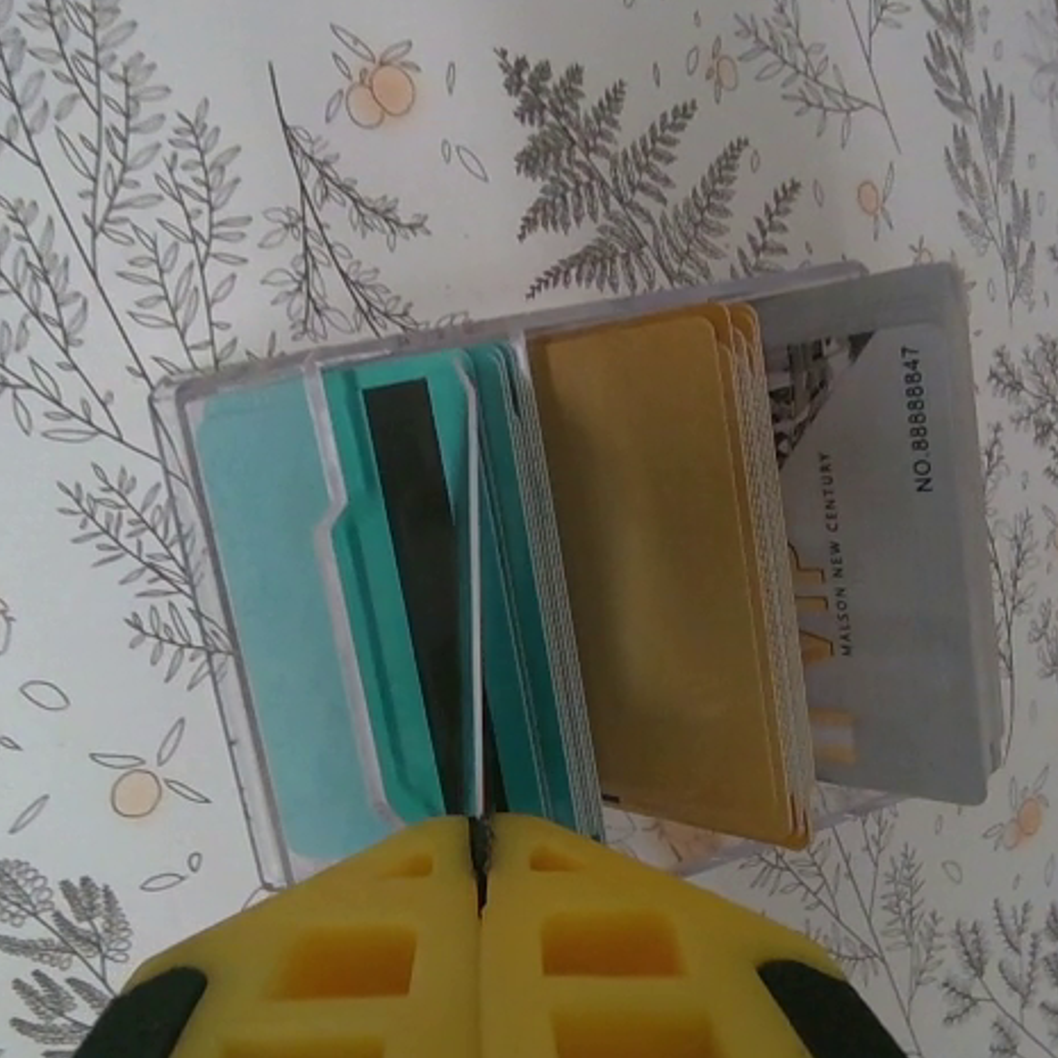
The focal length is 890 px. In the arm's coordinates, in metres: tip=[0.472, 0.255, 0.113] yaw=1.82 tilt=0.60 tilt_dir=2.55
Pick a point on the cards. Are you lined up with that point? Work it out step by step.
Cards: at (665, 572)
Where the gripper would land if lowered vertically: (275, 702)
Error right in the picture ≈ 0.060 m
Error up in the picture ≈ 0.023 m
Picture right, in the arm's axes = (cos(yaw), sin(yaw)) = (cos(1.82), sin(1.82)) = (-0.247, 0.969)
Picture up, in the arm's axes = (-sin(yaw), cos(yaw)) = (-0.969, -0.247)
Move = error right × picture right + error up × picture up = 0.060 × (-0.247, 0.969) + 0.023 × (-0.969, -0.247) = (-0.037, 0.052) m
Goal = tip + move = (0.472, 0.255) + (-0.037, 0.052) = (0.435, 0.307) m
Length of the move = √((-0.037)² + 0.052²) = 0.064 m
Lined up (within 0.02 m)? 0.064 ≥ 0.02, so no
